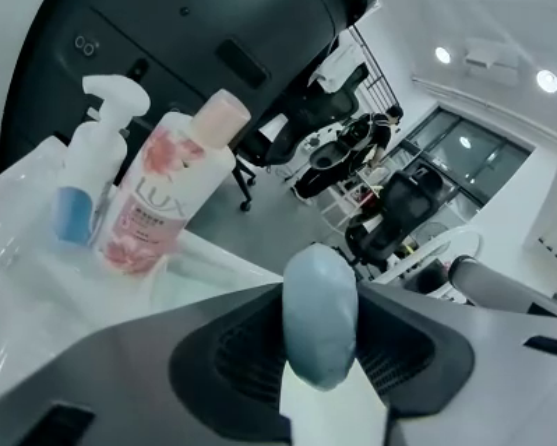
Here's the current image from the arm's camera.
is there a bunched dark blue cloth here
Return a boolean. false
Which one is more distant from the lens: the pink bottle or the spot at 426,190? Write "can't see it" for anything that's not in the picture. the spot at 426,190
